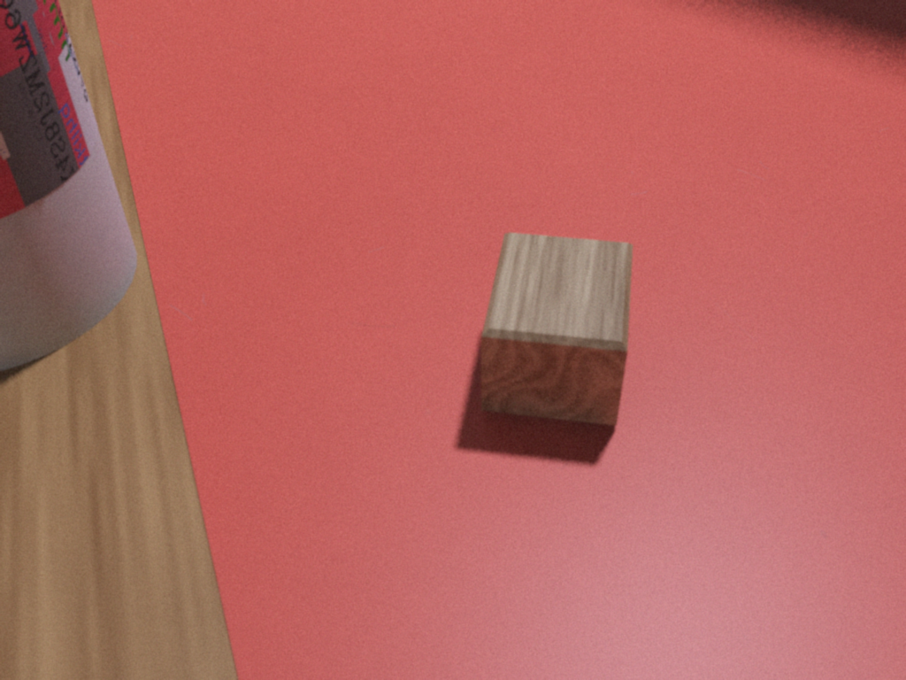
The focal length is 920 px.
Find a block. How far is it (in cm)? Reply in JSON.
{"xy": [557, 328], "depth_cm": 19.6}
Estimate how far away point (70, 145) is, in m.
0.216
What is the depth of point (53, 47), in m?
0.206
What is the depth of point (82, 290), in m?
0.232
